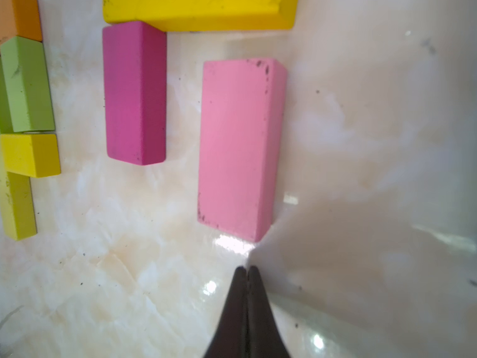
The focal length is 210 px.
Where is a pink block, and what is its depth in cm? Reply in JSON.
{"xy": [134, 43], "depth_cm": 9.5}
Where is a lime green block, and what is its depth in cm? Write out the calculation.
Location: (23, 55)
Endpoints: (6, 87), (48, 81)
Size in pixels = sqrt((48 - 6)^2 + (87 - 81)^2) = 42 px
Physical size ≈ 3.1 cm
Distance from the camera = focal length * physical size / size in pixels = 210 * 3.1 / 42 = 15.5 cm
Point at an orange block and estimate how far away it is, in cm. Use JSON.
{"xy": [8, 18], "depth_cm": 14.7}
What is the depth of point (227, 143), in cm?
7.7
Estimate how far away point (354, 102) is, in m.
0.073
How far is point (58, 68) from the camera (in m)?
0.153
